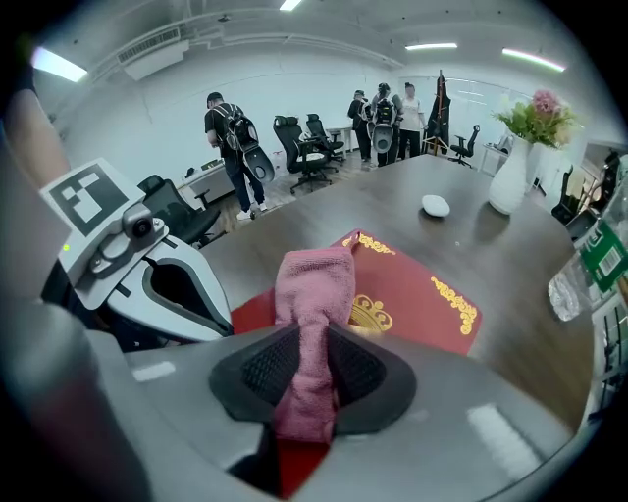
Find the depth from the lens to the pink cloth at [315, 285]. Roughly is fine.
around 0.12 m
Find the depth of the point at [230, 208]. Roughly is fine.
around 2.27 m
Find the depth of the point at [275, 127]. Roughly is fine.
around 1.52 m
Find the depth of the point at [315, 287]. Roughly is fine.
around 0.12 m
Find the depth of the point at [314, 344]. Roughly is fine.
around 0.10 m
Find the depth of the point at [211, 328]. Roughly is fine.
around 0.10 m
